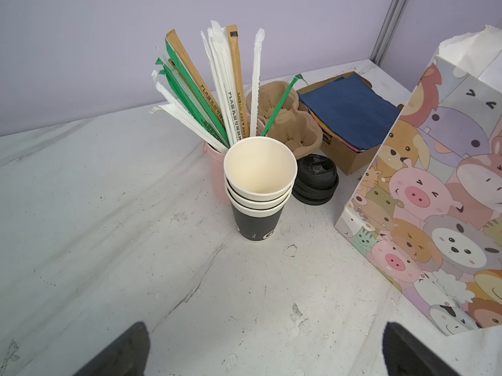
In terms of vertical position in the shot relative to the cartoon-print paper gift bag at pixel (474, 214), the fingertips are further down.
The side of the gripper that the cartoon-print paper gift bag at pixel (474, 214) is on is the right.
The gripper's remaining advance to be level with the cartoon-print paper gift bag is 128 millimeters.
